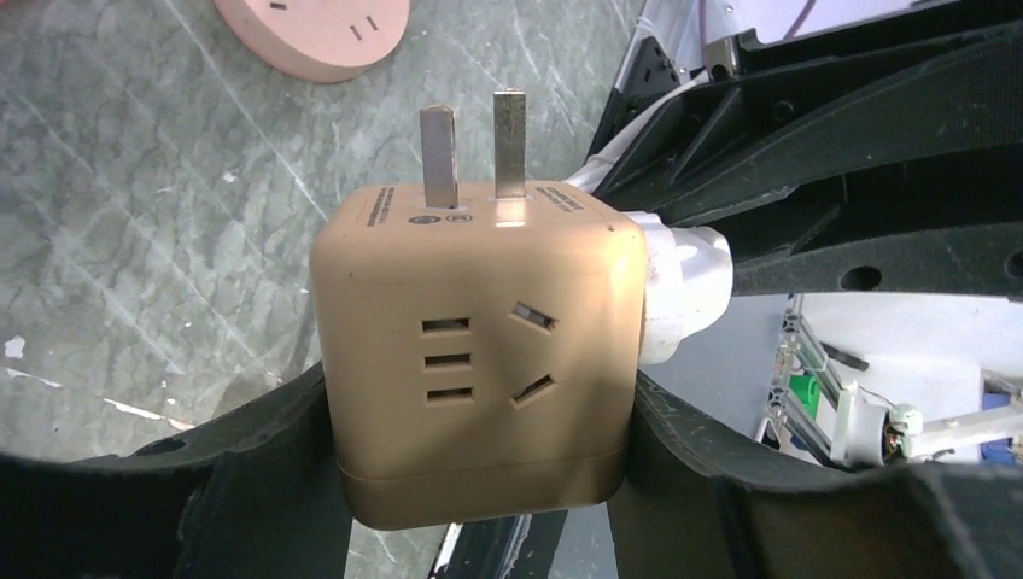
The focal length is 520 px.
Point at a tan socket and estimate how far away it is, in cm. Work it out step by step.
Location: (321, 39)
Edges: (243, 41), (398, 41)
Size in pixels = 398 − 243 = 155 px
True size ≈ 7.9 cm
Distance = focal length × true size / size in pixels = 520 × 7.9 / 155 = 26.5 cm
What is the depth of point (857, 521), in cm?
4.1
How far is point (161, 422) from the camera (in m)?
0.240
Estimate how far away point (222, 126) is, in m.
0.257
